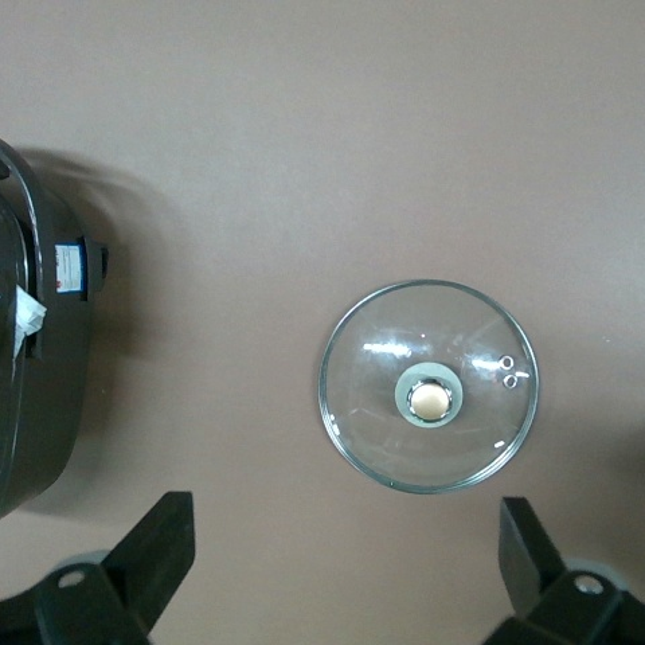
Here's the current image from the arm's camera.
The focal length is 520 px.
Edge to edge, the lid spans 9.5 inches.
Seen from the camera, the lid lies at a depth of 22.6 inches.
